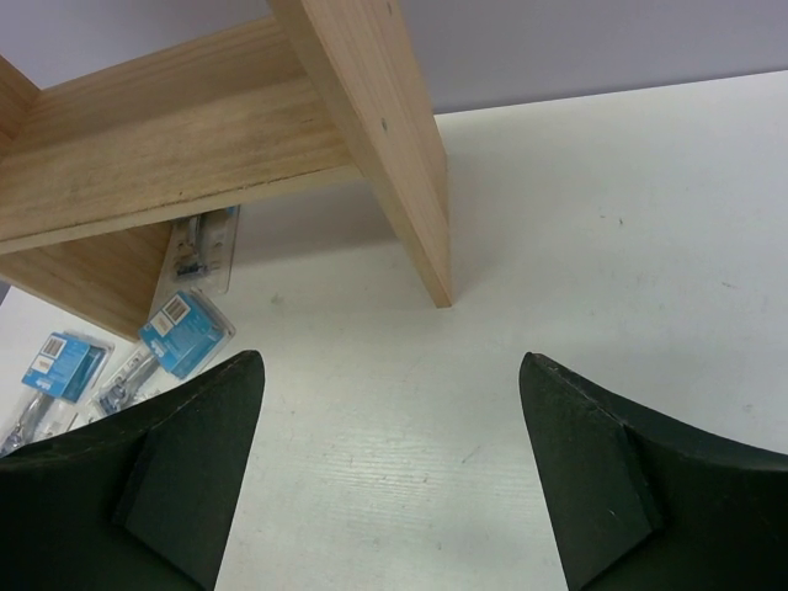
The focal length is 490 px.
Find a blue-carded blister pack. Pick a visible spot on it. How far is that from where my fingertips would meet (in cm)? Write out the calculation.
Where the fingertips would meet: pixel (382, 355), depth ≈ 14.9 cm
Blue-carded blister pack: pixel (187, 331), depth ≈ 54.3 cm
Ahead = object depth − fingertip depth = 54.3 − 14.9 = 39.4 cm
Right of the fingertips ≈ -22.6 cm
Down from the fingertips ≈ 2.4 cm
Straight-line distance = √(ahead² + right² + down²) = √(39.4² + (-22.6)² + 2.4²) = 45.5 cm
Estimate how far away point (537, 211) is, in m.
0.50
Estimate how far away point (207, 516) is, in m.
0.11
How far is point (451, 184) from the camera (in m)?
0.55
